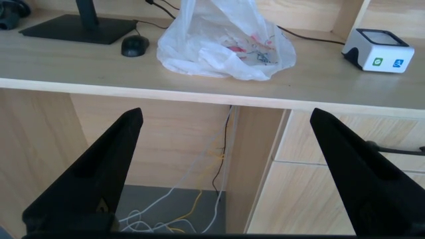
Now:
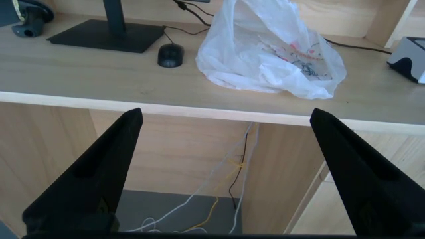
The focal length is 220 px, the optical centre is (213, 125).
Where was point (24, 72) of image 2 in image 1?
out of view
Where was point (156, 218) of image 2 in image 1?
[140, 210]
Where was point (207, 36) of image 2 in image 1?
[168, 28]
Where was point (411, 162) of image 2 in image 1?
hidden
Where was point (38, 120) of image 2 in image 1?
[18, 111]
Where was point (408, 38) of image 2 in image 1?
[356, 29]
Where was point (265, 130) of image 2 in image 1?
[240, 121]
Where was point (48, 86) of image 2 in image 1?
[12, 71]
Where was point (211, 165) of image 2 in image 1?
[194, 158]
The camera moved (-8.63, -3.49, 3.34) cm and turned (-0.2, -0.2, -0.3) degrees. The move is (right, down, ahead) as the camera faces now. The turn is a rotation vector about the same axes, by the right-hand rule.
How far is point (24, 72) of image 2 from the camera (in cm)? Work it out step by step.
Same point in image 1: out of view, so can't triangulate
Depth by eye ≈ 38.7 cm
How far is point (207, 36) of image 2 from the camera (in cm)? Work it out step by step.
Same point in image 1: (168, 28)
Lens distortion: small
Corrected for the turn = (168, 28) rotated by (0.2, 0.2, 0.3) degrees = (169, 27)
Shift in x = 169 − 207 = -38 px
Pixels from centre = 169 − 213 = -44 px
Depth = (focal length × move right − pixels from centre × move ahead) / shift = (220 × (-8.63) − (-44) × 3.34) / (-38) = (-1898.6 − (-146.96)) / (-38) = -1751.64 / (-38) = 46.1 cm
